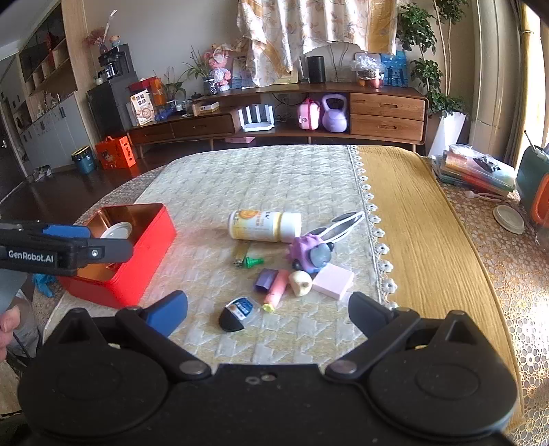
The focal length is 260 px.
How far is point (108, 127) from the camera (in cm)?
206.7
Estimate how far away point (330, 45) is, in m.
1.443
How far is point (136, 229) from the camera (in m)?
0.449
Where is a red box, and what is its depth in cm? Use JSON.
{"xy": [115, 154], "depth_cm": 207.1}
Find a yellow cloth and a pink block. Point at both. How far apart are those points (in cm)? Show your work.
Yellow cloth: at (439, 273), depth ≈ 29.7 cm
Pink block: at (332, 281), depth ≈ 30.6 cm
Offset across the image ≈ 15.9 cm
Depth offset = 30.6 - 29.7 = 0.9 cm
Total distance = √(offset across the image² + depth offset²) = √(15.9² + 0.9²) = 15.9 cm
